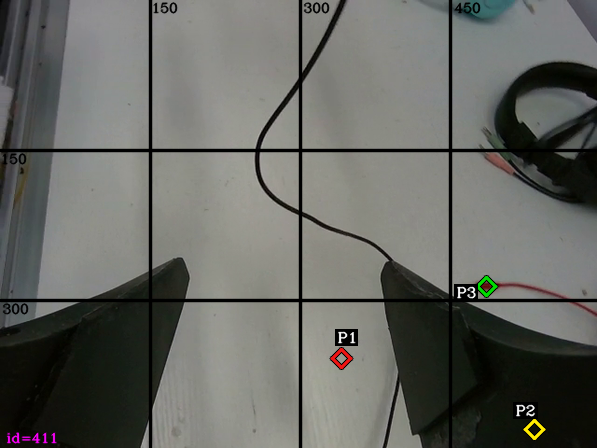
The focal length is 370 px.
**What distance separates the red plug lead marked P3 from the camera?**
33.1 centimeters

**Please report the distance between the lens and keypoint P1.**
29.1 centimeters

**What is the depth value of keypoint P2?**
5.9 centimeters

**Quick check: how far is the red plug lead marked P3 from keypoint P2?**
30.3 centimeters

